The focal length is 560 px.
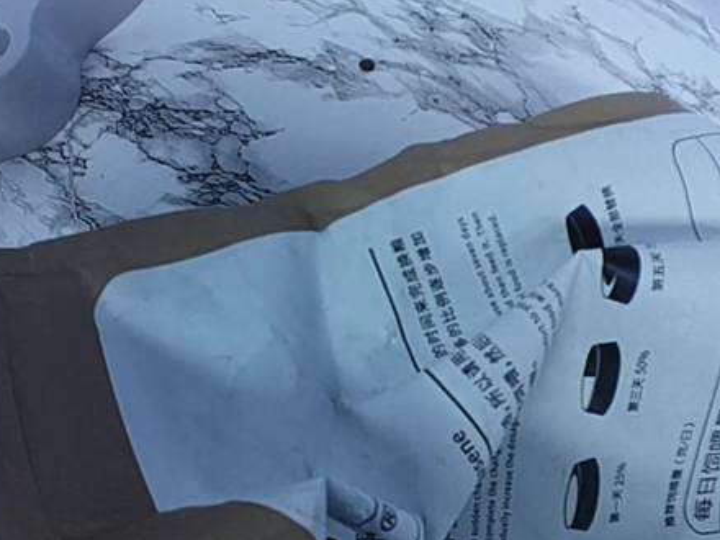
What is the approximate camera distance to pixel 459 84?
321 mm

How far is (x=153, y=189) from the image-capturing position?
0.275m

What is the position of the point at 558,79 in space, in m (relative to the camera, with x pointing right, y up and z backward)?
(0.129, 0.121, -0.334)

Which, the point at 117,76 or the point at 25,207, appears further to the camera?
the point at 117,76

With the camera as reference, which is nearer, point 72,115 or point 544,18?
point 72,115

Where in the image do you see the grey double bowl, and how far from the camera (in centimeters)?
(7, 48), 24.7 centimeters

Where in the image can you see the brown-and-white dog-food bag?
(285, 318)

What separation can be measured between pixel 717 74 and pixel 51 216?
469 mm

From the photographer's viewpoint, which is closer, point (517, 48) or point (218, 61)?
point (218, 61)

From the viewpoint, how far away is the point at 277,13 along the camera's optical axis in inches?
12.84

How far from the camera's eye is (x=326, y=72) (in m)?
0.313

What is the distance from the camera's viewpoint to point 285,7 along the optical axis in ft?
1.081

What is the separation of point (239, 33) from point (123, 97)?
0.081 meters

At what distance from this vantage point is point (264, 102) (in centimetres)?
30.1

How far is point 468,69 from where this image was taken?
32.6cm

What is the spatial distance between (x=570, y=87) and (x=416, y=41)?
0.102 m

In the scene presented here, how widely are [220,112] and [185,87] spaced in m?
0.028

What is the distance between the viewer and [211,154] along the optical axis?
28.5 centimetres

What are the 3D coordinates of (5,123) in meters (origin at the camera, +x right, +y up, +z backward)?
(-0.187, 0.080, -0.253)
